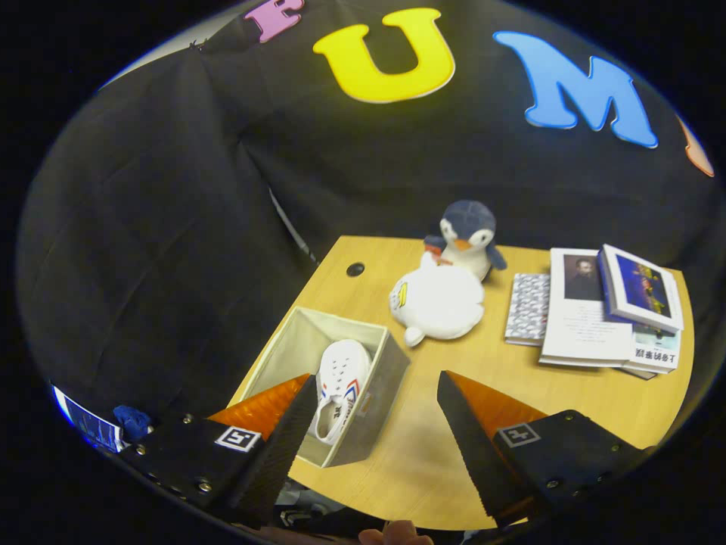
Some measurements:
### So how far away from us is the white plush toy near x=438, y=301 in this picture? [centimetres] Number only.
41.1

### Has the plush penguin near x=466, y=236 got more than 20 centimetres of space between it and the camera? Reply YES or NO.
YES

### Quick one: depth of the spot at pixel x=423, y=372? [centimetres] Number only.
42.3

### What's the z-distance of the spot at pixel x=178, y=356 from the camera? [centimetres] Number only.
71.4

